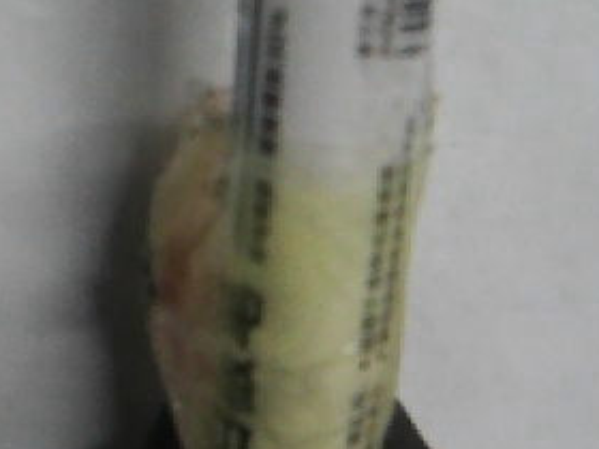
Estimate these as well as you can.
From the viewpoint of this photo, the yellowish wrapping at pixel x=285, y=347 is 87 millimetres away.
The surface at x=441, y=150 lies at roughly 130 millimetres from the camera.
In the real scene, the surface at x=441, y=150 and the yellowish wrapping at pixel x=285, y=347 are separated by 50 millimetres, point to point.
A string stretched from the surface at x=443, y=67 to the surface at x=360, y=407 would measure 51 millimetres.
